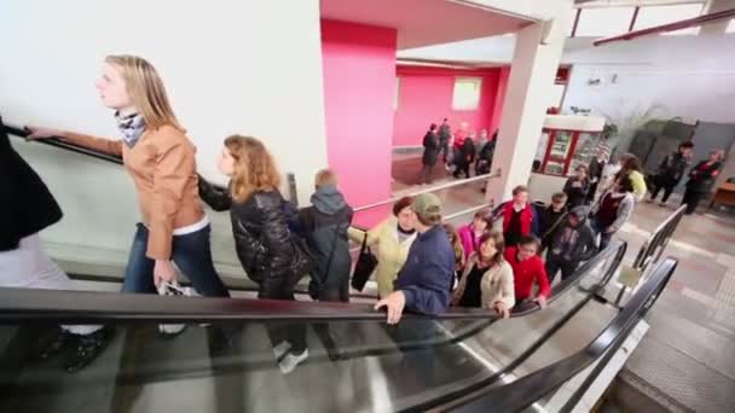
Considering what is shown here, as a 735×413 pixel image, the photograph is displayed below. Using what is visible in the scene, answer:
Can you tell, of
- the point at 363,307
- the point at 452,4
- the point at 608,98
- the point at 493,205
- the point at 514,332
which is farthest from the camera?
the point at 608,98

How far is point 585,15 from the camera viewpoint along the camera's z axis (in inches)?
314

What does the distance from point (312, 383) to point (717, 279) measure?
17.3 feet

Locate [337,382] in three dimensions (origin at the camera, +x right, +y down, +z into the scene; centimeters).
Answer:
(-15, 91, 145)

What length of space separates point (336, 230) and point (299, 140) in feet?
2.28

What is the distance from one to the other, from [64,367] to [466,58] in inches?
297

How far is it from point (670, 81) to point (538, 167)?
4676mm

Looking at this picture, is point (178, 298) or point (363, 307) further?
point (363, 307)

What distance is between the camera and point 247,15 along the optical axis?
1.51 metres

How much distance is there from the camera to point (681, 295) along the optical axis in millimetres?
3275

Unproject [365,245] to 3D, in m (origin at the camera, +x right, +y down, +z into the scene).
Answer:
(-0.01, 0.29, 2.03)

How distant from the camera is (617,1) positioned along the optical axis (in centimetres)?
730

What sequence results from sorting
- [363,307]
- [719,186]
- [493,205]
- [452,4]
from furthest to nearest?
[719,186] → [493,205] → [452,4] → [363,307]

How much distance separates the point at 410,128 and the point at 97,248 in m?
9.69

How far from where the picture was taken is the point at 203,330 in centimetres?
120

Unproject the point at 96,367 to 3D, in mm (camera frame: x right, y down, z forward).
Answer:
(-1077, 641, 1107)

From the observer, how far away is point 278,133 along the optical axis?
5.88 ft

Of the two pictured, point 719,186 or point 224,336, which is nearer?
point 224,336

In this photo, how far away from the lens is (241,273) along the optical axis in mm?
2041

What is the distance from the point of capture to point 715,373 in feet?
7.49

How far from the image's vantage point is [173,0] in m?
1.36

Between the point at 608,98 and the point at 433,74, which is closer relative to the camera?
the point at 608,98

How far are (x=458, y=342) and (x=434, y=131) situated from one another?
573 centimetres
